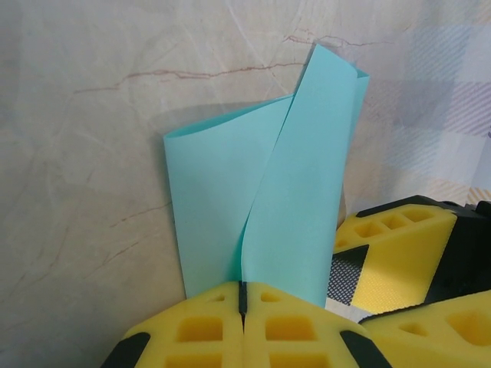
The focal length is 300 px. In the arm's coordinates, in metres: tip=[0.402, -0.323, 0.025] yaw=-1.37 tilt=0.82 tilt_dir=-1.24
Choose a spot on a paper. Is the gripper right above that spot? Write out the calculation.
Paper: at (261, 166)
Spot straight below the gripper: (235, 293)
Gap right in the picture ≈ 0.008 m
Gap up in the picture ≈ 0.041 m
Picture right, in the arm's axes = (cos(yaw), sin(yaw)) = (cos(-1.37), sin(-1.37)) = (0.199, -0.980)
Picture up, in the arm's axes = (-sin(yaw), cos(yaw)) = (0.980, 0.199)
Move = gap right × picture right + gap up × picture up = 0.008 × (0.199, -0.980) + 0.041 × (0.980, 0.199) = (0.042, 0.000) m
New position = tip + move = (0.402, -0.323) + (0.042, 0.000) = (0.444, -0.323) m
Distance to move = √(0.042² + 0.000²) = 0.042 m
Lined up (within 0.02 m)? 0.042 ≥ 0.02, so no
